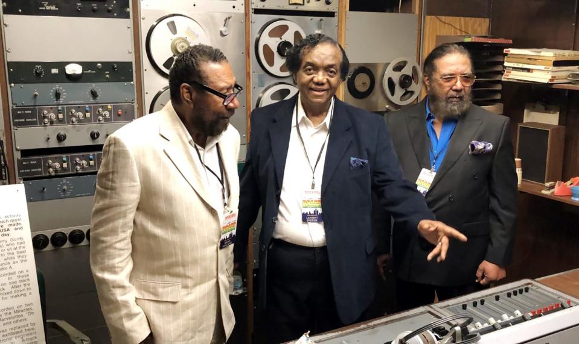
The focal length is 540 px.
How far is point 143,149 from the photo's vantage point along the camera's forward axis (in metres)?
1.51

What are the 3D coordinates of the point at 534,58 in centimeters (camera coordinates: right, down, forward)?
(142, -66, 311)

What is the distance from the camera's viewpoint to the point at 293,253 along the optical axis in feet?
6.63

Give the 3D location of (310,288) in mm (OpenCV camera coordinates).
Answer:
(80, 442, 2039)

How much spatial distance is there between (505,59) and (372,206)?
5.25ft

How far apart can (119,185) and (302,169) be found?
2.53ft

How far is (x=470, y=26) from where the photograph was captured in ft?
12.3

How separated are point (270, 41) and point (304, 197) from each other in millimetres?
1398

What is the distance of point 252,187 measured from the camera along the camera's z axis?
2170mm

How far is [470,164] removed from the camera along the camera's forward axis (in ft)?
7.56

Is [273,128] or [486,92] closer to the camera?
[273,128]

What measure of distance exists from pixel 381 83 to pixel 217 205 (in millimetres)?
2104

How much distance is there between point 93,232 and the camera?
1513mm

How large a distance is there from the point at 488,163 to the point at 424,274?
55cm

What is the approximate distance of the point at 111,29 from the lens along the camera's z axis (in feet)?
8.84

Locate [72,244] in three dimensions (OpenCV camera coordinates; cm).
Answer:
(-112, 38, 278)

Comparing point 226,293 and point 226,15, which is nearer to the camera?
point 226,293

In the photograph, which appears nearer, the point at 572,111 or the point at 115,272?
the point at 115,272

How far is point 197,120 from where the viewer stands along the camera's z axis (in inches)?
64.6

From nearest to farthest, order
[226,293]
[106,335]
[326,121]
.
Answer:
[226,293], [326,121], [106,335]

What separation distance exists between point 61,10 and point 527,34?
286cm

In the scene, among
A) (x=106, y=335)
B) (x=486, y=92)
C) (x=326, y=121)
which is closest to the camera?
(x=326, y=121)

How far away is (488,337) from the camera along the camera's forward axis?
1494 mm
